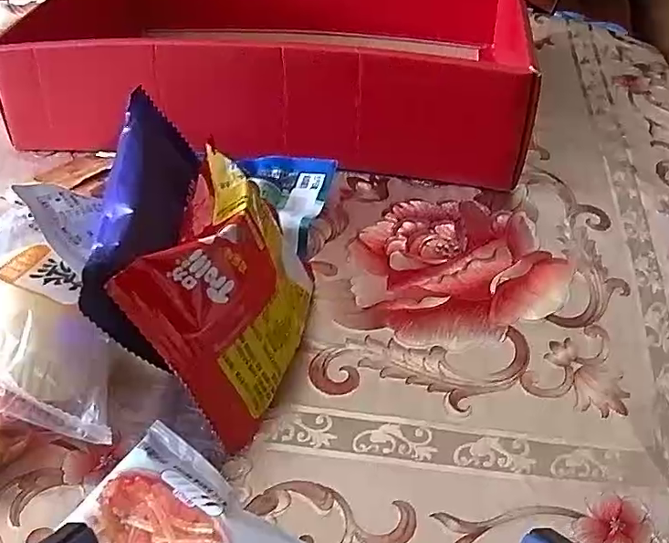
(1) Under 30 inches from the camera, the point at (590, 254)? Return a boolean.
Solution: True
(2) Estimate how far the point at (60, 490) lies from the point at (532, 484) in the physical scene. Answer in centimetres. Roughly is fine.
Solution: Straight line: 16 centimetres.
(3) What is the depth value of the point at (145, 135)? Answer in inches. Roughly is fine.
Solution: 9 inches.
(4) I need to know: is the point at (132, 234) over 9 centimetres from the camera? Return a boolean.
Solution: True
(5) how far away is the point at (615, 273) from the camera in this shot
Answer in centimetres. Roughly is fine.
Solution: About 29 centimetres from the camera.
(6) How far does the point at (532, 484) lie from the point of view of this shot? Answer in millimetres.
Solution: 220 millimetres from the camera.
